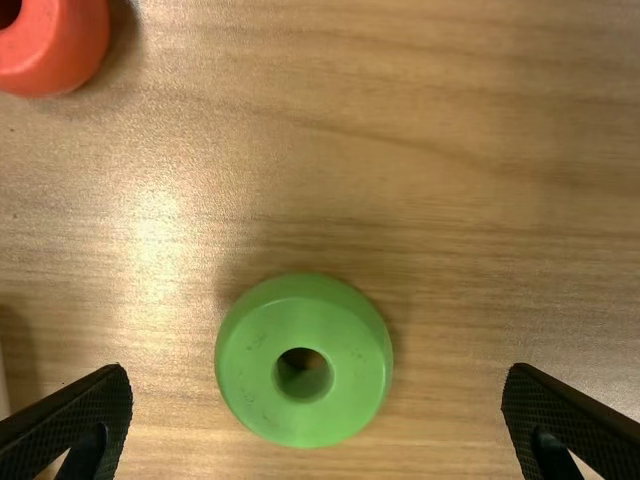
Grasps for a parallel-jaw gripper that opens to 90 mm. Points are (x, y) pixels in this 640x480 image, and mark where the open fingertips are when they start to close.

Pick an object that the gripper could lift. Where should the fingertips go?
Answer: [[191, 333], [421, 360]]

